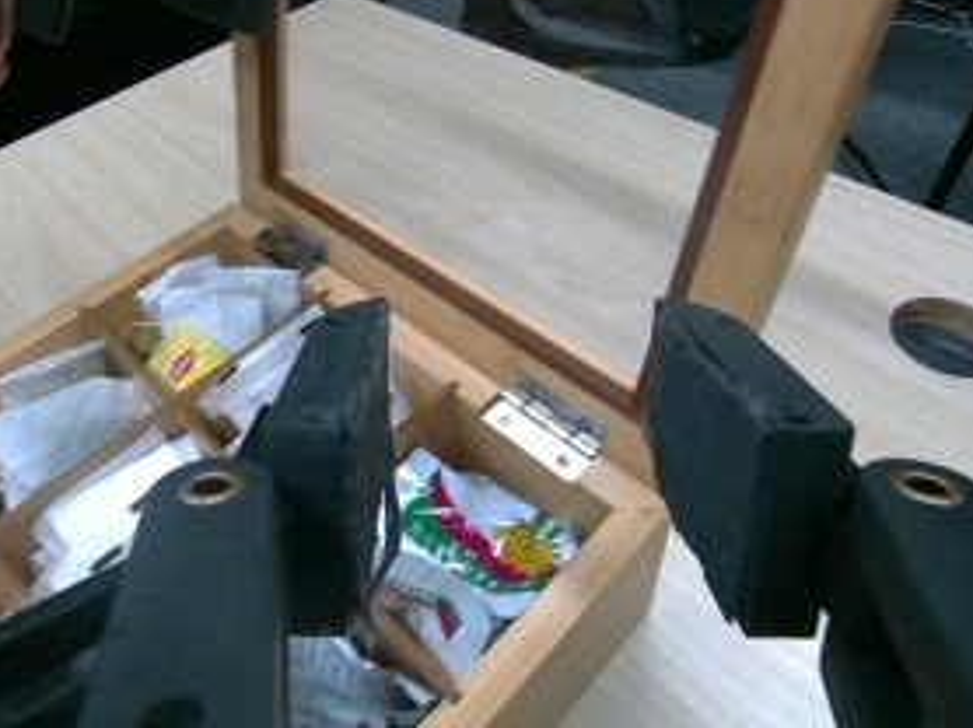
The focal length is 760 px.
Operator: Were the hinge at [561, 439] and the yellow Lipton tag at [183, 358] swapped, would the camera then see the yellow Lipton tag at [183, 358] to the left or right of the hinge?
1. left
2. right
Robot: 2
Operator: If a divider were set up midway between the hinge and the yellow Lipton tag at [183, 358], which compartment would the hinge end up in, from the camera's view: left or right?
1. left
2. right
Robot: 2
